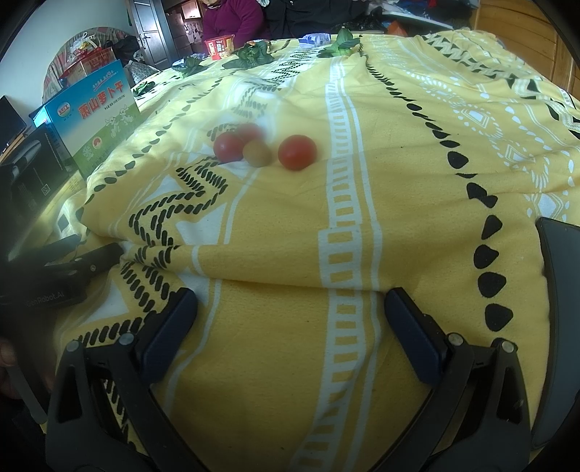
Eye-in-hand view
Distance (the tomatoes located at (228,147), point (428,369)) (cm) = 20.3
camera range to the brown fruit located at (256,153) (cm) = 16.8
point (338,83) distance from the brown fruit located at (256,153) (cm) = 21.8
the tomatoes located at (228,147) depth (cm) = 18.1
